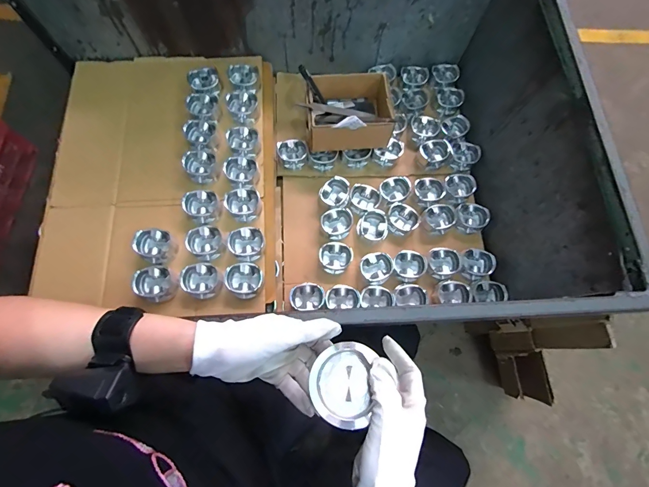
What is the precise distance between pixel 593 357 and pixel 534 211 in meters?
0.71

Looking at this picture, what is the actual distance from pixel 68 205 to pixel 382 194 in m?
0.73

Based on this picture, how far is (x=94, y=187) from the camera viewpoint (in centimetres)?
77.1

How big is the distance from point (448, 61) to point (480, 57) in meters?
0.11

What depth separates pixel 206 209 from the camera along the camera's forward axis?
0.73m

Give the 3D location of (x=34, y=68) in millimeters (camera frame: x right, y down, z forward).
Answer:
(-1121, -675, 1280)

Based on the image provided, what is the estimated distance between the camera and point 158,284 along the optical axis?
2.261 ft

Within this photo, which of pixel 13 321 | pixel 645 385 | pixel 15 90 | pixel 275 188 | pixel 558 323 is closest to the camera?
pixel 13 321

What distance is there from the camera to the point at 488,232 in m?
0.80

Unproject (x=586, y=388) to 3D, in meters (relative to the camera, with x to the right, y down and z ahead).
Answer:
(0.807, 0.446, 1.020)

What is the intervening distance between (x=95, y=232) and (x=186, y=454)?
0.58 metres

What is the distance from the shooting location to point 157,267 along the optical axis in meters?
0.69

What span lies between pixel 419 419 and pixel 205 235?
1.836 feet

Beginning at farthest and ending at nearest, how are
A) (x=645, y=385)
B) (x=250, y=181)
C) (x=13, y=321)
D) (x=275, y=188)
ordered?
1. (x=645, y=385)
2. (x=275, y=188)
3. (x=250, y=181)
4. (x=13, y=321)

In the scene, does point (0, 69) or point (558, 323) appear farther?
point (0, 69)

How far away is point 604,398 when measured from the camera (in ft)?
3.37

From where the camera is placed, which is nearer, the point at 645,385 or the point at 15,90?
the point at 645,385

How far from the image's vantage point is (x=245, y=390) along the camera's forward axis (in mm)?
459

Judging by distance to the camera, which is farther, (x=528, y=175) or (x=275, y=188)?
(x=275, y=188)

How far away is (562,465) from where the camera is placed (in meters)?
0.98

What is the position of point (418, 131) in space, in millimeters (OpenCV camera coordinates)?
(250, -297, 880)

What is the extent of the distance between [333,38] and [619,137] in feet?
3.63

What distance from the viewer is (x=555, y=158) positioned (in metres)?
0.60
